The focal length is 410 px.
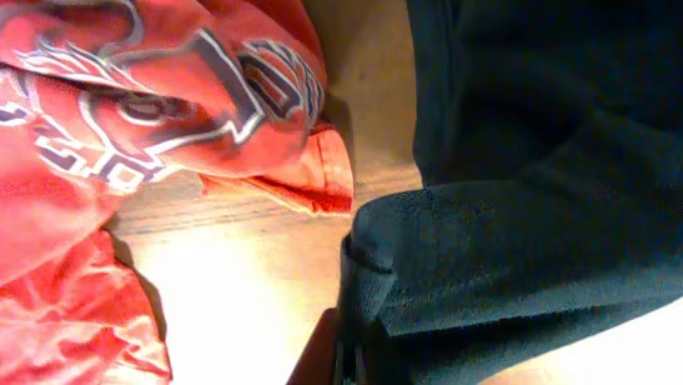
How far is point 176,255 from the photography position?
0.318 metres

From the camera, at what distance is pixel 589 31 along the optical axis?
22.8 centimetres

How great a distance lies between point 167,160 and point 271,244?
139 millimetres

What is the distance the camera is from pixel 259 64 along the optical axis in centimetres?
17.5

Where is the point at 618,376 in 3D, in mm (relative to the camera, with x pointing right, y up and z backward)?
(244, -162, -347)

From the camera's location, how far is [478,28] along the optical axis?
0.762 ft

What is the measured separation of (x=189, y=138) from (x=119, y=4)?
69 millimetres

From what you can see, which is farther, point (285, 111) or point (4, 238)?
point (4, 238)

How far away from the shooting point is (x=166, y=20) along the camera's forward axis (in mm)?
175

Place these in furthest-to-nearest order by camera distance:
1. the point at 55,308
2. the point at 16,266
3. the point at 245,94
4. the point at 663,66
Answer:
the point at 55,308
the point at 16,266
the point at 663,66
the point at 245,94

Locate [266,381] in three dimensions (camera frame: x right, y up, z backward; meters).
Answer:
(-0.067, -0.171, -0.370)

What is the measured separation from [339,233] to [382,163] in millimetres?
63

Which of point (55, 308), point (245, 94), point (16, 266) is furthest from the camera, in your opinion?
point (55, 308)

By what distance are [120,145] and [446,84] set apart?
183mm

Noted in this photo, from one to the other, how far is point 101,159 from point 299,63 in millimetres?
126

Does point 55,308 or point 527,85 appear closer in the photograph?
point 527,85

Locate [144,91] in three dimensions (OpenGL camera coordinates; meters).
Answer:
(-0.082, 0.042, -0.169)

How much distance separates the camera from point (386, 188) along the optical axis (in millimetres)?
285

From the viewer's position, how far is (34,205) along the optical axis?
9.35 inches

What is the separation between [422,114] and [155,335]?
11.06 inches

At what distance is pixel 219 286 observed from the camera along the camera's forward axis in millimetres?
329

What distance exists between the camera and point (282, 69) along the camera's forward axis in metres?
0.176

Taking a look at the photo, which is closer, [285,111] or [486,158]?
[285,111]
